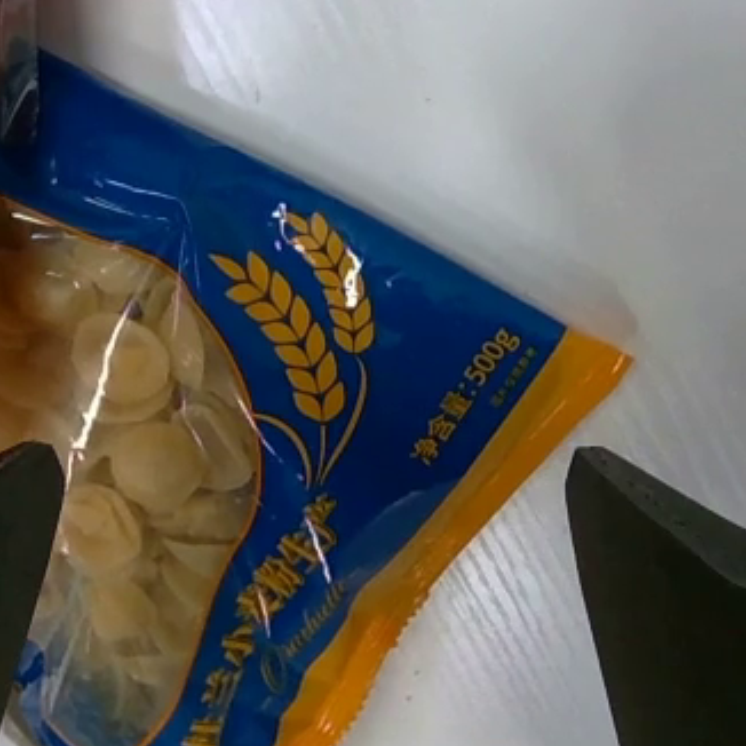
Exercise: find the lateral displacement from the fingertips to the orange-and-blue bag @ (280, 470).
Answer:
0.8 cm left
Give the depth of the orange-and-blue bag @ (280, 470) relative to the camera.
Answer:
about 19.5 cm
